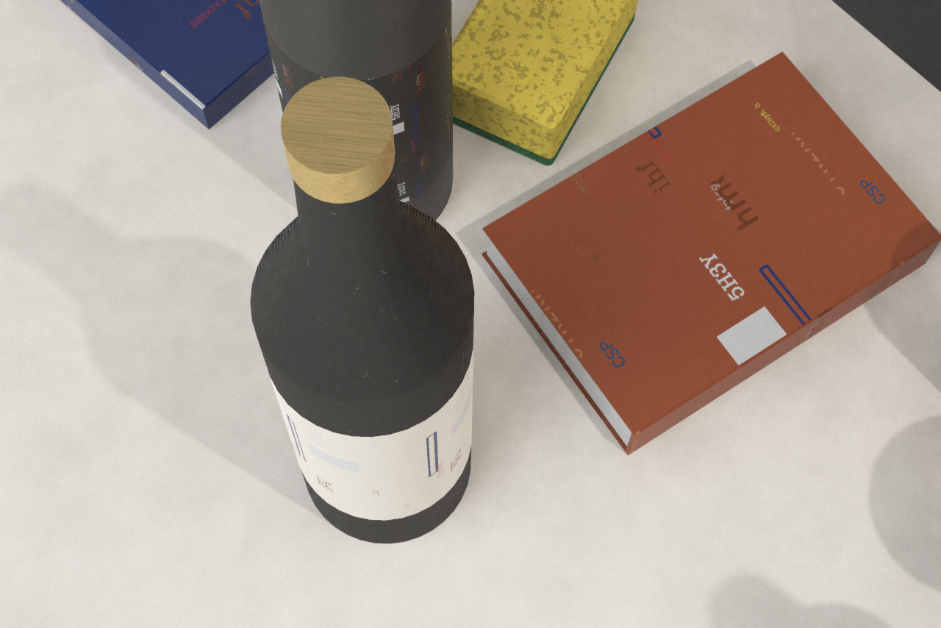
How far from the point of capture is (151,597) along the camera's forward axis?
0.65 metres

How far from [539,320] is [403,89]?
0.491 feet

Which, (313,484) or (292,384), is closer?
(292,384)

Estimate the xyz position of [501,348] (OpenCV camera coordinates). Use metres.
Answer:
(0.015, 0.016, 0.701)

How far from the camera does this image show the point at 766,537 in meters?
0.67

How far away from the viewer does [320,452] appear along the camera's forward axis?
0.56m

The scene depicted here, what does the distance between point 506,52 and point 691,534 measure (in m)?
0.24

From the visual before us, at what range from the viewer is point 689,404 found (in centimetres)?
66.8

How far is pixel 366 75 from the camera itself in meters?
0.58

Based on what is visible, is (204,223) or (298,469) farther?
(204,223)

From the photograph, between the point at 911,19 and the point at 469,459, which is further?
the point at 911,19

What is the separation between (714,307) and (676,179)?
0.221ft

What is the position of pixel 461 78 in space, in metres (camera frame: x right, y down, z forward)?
(-0.004, -0.112, 0.712)

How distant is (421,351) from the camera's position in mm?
486

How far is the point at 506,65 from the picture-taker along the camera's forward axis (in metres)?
0.71

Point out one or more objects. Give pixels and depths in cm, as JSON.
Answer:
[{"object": "book", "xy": [706, 249], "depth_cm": 69.0}]

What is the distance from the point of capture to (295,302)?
0.47 metres

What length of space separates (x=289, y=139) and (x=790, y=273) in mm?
346
